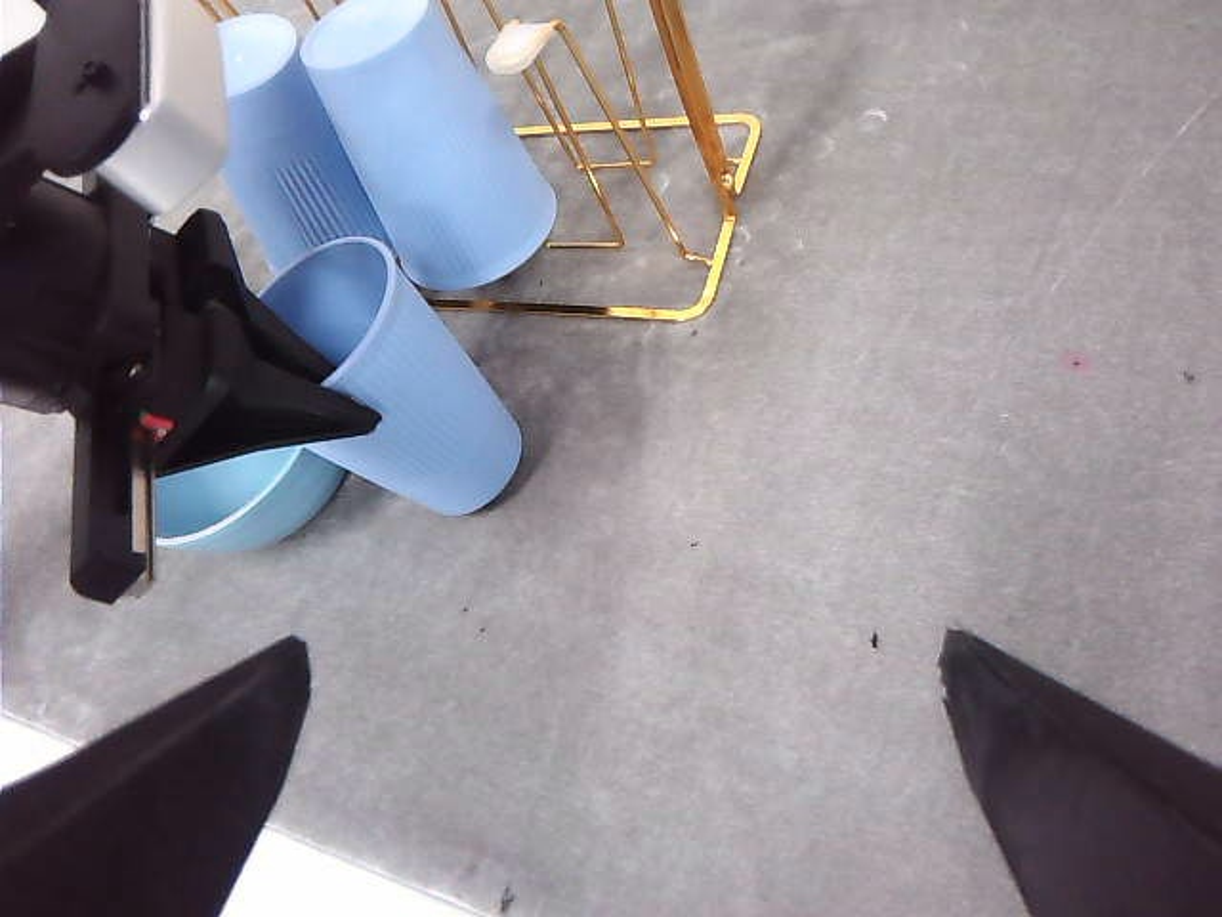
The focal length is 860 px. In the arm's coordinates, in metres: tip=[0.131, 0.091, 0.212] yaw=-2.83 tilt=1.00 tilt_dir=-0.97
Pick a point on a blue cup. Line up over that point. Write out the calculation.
Blue cup: at (464, 201)
Spot straight below the gripper: (870, 856)
Error right in the picture: about -0.121 m
Error up in the picture: about 0.252 m
Picture right, in the arm's axes = (cos(yaw), sin(yaw)) = (cos(-2.83), sin(-2.83)) = (-0.952, -0.307)
Picture up, in the arm's axes = (-sin(yaw), cos(yaw)) = (0.307, -0.952)
Move = error right * picture right + error up * picture up = -0.121 * (-0.952, -0.307) + 0.252 * (0.307, -0.952) = (0.193, -0.203) m
New position = tip + move = (0.131, 0.091) + (0.193, -0.203) = (0.324, -0.112) m
Distance to move = sqrt(0.193^2 + (-0.203)^2) = 0.280 m
Already lined up (within 0.02 m)? 0.280 >= 0.02, so no
